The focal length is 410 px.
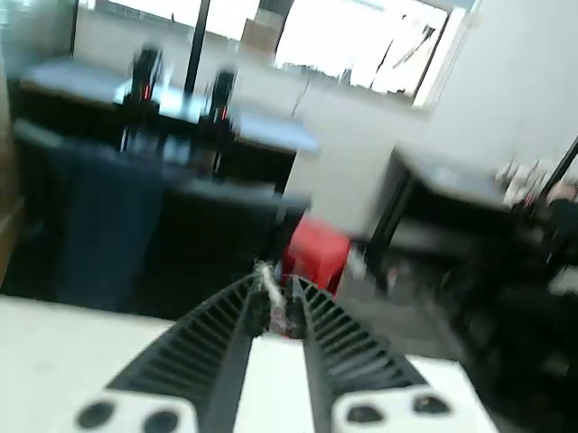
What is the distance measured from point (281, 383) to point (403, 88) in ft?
6.79

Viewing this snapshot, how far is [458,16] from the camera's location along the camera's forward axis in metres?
2.15

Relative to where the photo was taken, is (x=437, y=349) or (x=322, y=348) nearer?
(x=322, y=348)

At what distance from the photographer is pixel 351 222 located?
268.0 centimetres

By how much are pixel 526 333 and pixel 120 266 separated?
157.1 centimetres

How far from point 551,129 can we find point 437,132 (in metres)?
0.73

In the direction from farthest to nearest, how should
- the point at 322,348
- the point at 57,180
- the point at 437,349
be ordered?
the point at 437,349, the point at 57,180, the point at 322,348

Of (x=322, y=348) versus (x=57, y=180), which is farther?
(x=57, y=180)

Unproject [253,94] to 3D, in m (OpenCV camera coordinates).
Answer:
(-0.237, -0.664, 2.207)

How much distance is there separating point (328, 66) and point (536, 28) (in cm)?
116.3

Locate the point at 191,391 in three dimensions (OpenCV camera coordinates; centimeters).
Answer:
(-2.2, 3.6, 8.5)

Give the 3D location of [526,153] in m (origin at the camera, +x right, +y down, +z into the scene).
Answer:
(1.446, -0.397, 2.582)

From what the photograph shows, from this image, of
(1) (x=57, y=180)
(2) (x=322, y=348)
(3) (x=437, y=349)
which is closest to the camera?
(2) (x=322, y=348)

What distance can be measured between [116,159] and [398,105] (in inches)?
78.84

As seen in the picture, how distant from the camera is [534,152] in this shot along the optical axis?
258.0 cm

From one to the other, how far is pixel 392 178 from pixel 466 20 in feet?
3.08

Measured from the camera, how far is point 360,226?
106.36 inches

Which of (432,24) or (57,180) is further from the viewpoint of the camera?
(432,24)

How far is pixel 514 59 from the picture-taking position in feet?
7.54

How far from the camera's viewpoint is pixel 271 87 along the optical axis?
2.20 m

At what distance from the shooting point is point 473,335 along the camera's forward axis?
2145 millimetres

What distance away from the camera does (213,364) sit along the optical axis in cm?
9.2

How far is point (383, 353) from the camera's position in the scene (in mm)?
94
